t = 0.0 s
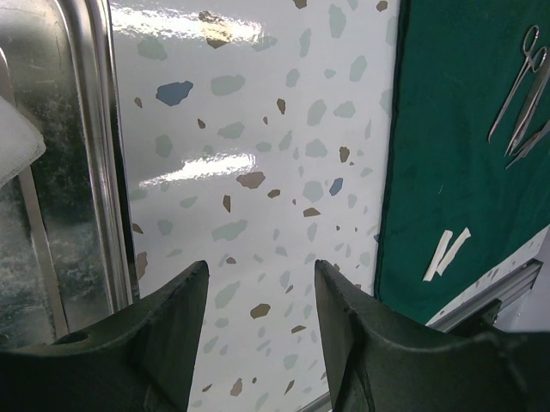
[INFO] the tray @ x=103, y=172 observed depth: 16.5 cm.
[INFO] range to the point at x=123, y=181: 17.2 cm.
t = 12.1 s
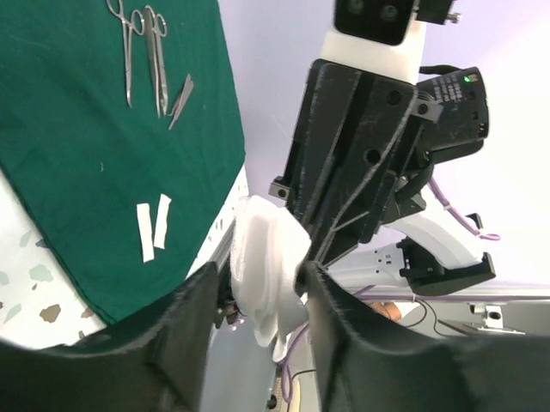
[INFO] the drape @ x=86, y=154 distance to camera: 31.2 cm.
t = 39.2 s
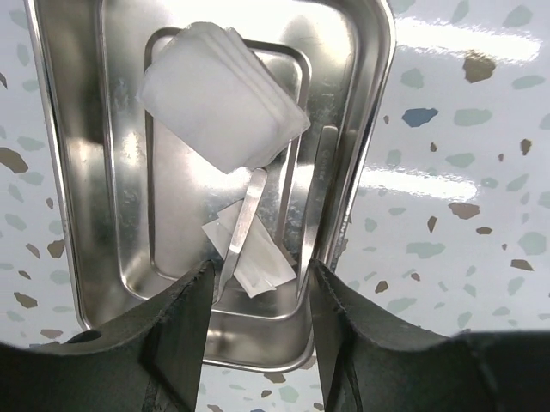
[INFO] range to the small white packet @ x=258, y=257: 23.9 cm.
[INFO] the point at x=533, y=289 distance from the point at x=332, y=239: 17.3 cm.
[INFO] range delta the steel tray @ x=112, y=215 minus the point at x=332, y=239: 4.8 cm.
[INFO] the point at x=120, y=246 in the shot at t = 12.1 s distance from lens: 35.7 cm.
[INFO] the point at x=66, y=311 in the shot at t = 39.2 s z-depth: 28.1 cm.
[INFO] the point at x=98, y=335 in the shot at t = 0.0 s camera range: 7.2 cm.
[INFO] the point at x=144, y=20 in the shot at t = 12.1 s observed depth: 41.3 cm.
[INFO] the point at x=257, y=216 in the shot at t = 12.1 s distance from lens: 13.2 cm.
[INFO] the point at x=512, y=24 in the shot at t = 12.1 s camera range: 61.6 cm.
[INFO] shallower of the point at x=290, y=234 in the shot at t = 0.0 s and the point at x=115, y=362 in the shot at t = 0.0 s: The point at x=115, y=362 in the shot at t = 0.0 s.
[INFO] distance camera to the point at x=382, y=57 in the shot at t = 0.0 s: 24.5 cm.
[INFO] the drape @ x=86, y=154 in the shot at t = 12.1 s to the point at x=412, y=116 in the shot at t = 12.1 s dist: 28.4 cm.
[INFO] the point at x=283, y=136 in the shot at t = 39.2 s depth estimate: 18.5 cm.
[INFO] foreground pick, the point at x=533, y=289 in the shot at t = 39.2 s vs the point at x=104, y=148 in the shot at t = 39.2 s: The point at x=104, y=148 in the shot at t = 39.2 s.
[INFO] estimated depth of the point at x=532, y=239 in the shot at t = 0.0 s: 65.8 cm.
